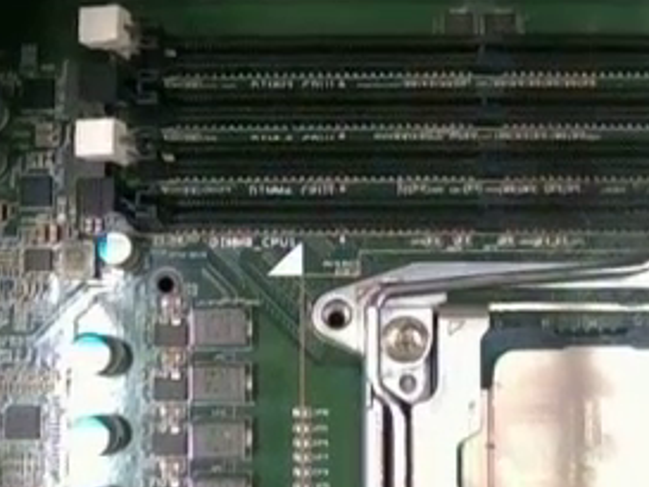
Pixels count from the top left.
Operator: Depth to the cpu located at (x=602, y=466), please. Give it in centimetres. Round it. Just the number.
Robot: 17
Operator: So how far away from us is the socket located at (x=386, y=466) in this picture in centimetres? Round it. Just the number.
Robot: 17
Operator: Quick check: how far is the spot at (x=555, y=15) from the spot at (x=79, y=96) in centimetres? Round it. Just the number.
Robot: 9
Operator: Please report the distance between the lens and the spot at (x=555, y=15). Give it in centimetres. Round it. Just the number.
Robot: 19
